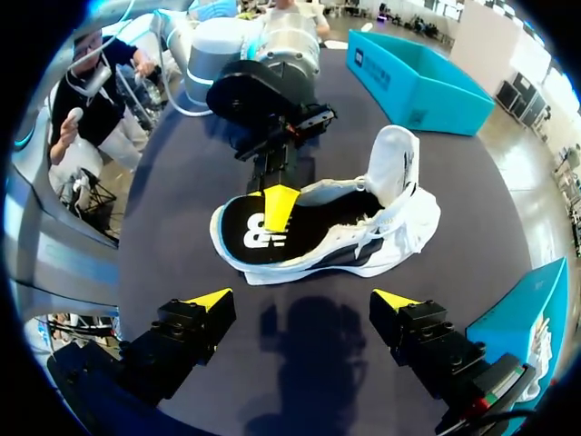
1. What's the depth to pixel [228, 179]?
approximately 30.8 centimetres
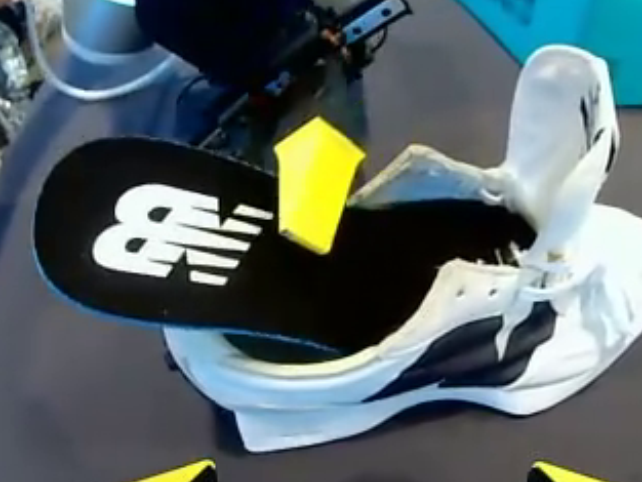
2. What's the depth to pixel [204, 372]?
approximately 16.2 centimetres
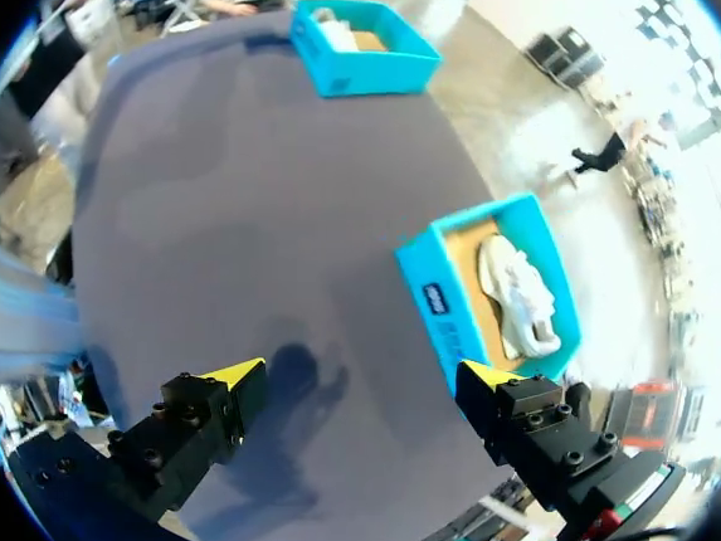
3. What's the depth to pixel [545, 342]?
approximately 45.6 centimetres
